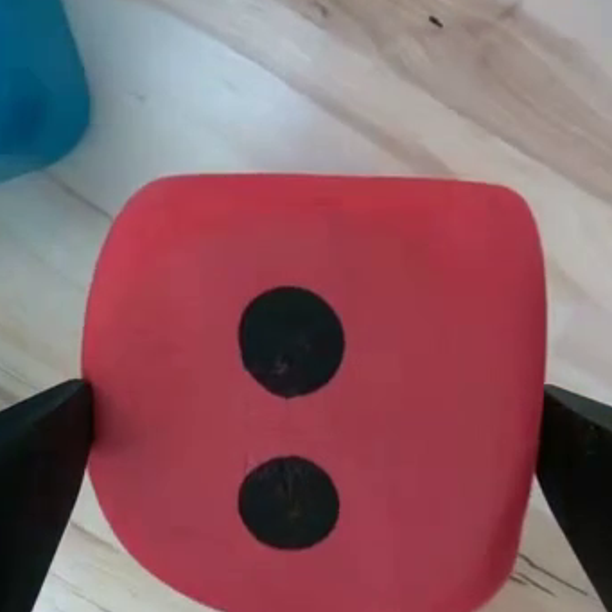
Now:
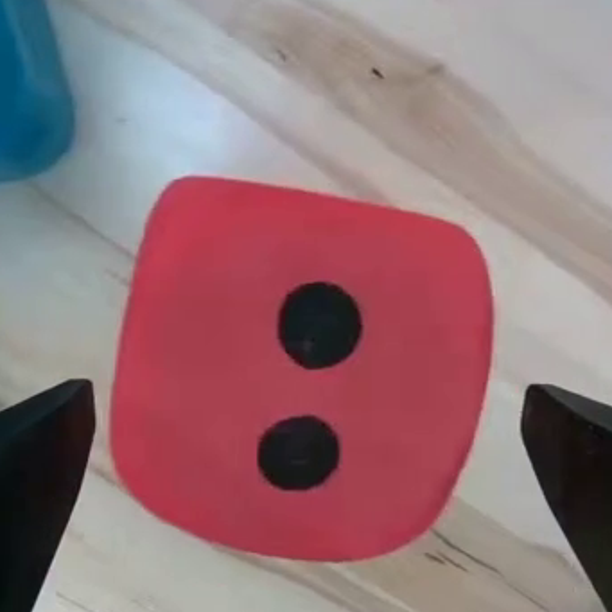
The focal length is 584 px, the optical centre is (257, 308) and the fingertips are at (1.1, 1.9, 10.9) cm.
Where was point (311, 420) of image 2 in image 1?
[297, 462]
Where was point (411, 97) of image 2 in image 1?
[478, 48]
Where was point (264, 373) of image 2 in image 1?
[235, 406]
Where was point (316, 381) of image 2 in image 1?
[297, 412]
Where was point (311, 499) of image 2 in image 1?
[314, 562]
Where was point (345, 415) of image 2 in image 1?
[338, 453]
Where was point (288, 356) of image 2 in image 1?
[257, 383]
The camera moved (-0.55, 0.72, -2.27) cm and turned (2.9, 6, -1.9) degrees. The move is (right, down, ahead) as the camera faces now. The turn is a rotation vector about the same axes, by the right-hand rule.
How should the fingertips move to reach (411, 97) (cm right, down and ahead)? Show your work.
Match in image 1: (478, 48)
Lens distortion: small
With the camera's turn undone = (478, 48) rotated by (-2.9, -6, 1.9) degrees = (414, 97)
Disparity in x = 414 − 411 = 3 px, too small to triangulate
Estimated depth ≈ 19.5 cm
Right of the camera = (x − centre x) × depth ÷ focal length = (411 − 257) × 19.5 ÷ 584 = 5.1 cm
Down from the camera = (y − centre y) × depth ÷ focal length = (97 − 308) × 19.5 ÷ 584 = -7.0 cm
From the fingertips = (right, down, depth) − fingertips = (5.1, -7.0, 19.5) − (1.1, 1.9, 10.9) = (4.0, -8.9, 8.6) cm
If I closed now, would that point be between the fingertips? no
